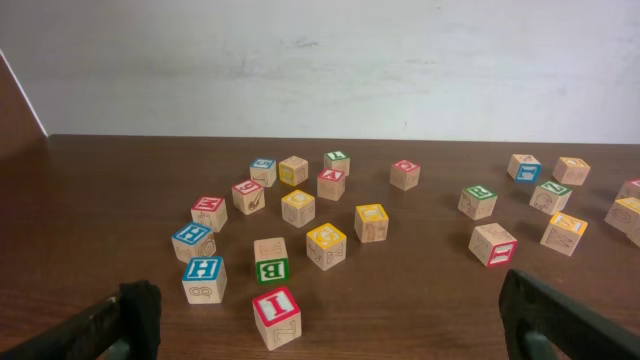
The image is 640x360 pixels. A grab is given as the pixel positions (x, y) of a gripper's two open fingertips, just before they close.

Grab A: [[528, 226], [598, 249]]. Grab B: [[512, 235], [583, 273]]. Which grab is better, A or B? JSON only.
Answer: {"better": "A", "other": "misses"}

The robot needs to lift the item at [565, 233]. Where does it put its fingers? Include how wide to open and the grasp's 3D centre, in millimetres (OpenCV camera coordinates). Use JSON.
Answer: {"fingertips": [[539, 230], [583, 248]], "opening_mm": 43, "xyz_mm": [272, 66, 364]}

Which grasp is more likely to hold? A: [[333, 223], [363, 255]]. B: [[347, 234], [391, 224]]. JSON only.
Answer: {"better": "B", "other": "misses"}

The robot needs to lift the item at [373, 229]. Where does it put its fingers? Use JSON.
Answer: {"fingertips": [[347, 231], [391, 227]]}

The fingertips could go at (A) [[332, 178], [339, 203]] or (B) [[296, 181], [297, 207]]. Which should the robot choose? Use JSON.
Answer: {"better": "A", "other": "misses"}

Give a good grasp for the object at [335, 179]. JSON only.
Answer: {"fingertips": [[313, 186], [349, 193]]}

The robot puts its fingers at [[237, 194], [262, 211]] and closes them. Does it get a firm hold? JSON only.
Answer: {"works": true}

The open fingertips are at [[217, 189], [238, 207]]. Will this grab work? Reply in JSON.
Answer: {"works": false, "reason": "finger_hits_object"}

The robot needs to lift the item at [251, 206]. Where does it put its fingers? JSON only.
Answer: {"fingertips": [[223, 199], [274, 209]]}

